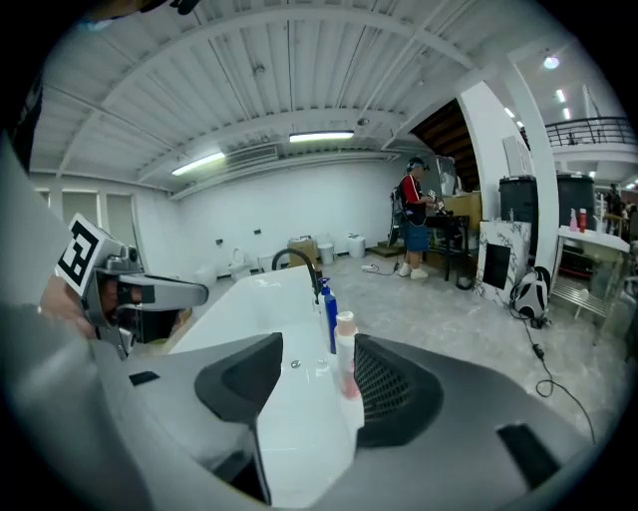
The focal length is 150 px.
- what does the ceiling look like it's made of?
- white-painted corrugated metal
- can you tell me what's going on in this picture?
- a fisheye view from a gripper over a white sink or basin with bottles beside it, in a big white-walled room where someone is standing at a table in the background.
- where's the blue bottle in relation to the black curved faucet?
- the blue bottle is right next to the faucet, at the edge of the white basin.
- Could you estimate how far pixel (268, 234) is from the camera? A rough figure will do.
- 3.7 m.
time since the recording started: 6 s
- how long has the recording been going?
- it's been going for 6 seconds.
